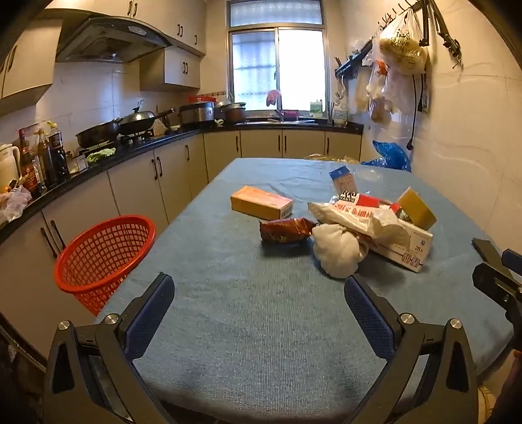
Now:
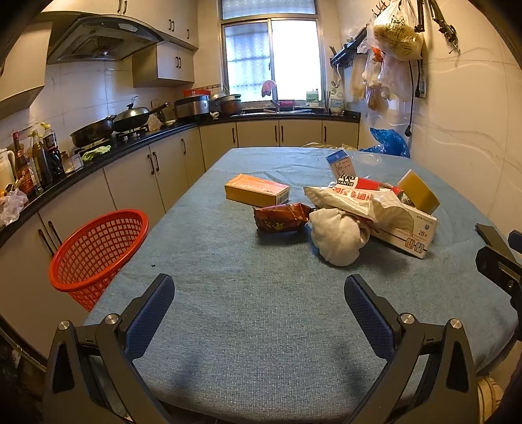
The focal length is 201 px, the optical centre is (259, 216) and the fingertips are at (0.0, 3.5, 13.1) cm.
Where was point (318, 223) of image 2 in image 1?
[320, 237]
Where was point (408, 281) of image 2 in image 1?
[403, 294]
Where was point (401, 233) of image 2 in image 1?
[398, 248]
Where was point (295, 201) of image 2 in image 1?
[298, 215]
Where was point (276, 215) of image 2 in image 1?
[281, 229]
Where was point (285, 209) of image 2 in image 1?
[290, 223]
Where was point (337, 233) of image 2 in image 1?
[338, 247]
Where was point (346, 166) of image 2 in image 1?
[349, 182]
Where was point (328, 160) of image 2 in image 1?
[331, 176]
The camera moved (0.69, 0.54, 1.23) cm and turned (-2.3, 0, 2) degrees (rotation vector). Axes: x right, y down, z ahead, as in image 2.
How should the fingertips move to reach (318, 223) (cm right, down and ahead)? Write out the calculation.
Match in image 1: (320, 237)
Lens distortion: small
Without the rotation = (320, 237) rotated by (2.3, 0, -2) degrees = (320, 227)
Parallax in y = 227 - 223 = 4 px, too small to triangulate
Depth by eye ≈ 20.0 cm
Right of the camera = (x - centre x) * depth / focal length = (318 - 259) * 20.0 / 201 = 5.9 cm
Down from the camera = (y - centre y) * depth / focal length = (223 - 216) * 20.0 / 201 = 0.7 cm
From the fingertips = (right, down, depth) - fingertips = (5.9, 0.7, 20.0) - (0.0, 3.5, 13.1) = (5.9, -2.8, 6.9) cm
If I closed now, would that point be between the fingertips? no
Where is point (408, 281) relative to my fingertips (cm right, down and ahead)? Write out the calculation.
Match in image 1: (403, 294)
Lens distortion: too large to triangulate
Depth by eye ≈ 15.9 cm
Right of the camera ≈ 15.6 cm
Down from the camera ≈ 6.8 cm
From the fingertips = (right, down, depth) - fingertips = (15.6, 6.8, 15.9) - (0.0, 3.5, 13.1) = (15.6, 3.3, 2.8) cm
If I closed now, would that point be between the fingertips? no
